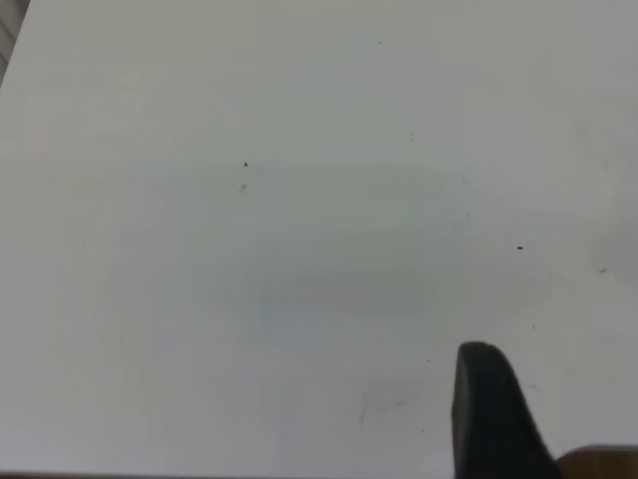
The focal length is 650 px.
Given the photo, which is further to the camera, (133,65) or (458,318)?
(133,65)

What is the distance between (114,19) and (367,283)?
332mm

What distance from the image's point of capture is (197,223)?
0.48m

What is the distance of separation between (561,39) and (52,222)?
0.43m

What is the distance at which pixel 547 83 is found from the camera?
52.5cm

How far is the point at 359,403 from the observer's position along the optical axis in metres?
0.42

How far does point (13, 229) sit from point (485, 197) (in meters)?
0.35

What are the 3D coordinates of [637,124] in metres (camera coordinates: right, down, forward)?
(0.244, -0.088, 0.502)

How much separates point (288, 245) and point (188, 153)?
0.11 metres

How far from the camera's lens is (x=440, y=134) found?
50.8 centimetres

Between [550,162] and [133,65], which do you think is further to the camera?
[133,65]

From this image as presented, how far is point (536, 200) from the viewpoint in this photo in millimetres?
477

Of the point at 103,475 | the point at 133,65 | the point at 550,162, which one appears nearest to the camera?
the point at 103,475

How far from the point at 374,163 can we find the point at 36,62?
30.0 cm

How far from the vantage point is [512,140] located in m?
0.50

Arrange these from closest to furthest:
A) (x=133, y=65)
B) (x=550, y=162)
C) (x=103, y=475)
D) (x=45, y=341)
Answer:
(x=103, y=475) < (x=45, y=341) < (x=550, y=162) < (x=133, y=65)

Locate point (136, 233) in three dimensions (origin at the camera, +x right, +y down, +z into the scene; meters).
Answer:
(-0.133, -0.005, 0.482)

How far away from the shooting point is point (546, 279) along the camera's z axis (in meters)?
0.45

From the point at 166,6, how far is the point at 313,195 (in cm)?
23.5

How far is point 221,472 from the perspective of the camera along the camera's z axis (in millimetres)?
402

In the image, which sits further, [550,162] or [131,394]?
[550,162]

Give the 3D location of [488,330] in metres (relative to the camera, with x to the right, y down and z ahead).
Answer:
(0.112, 0.060, 0.434)

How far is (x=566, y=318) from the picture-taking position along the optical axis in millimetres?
435
